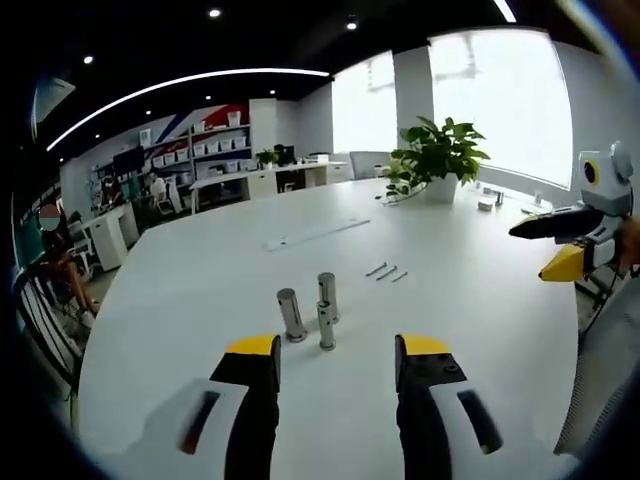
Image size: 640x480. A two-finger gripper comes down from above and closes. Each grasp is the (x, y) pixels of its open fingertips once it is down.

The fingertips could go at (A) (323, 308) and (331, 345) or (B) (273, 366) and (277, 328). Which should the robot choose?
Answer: A

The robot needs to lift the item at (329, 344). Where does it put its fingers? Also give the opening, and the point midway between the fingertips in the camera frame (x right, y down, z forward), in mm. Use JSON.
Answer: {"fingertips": [[299, 327], [353, 323]], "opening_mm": 56, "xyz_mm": [-8, 83, 204]}

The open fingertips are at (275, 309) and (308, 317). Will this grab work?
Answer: Yes

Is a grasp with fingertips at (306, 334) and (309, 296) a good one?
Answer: No

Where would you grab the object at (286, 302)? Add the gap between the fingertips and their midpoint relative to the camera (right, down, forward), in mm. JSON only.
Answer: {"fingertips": [[272, 319], [309, 312]], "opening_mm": 41, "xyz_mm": [-47, 78, 217]}

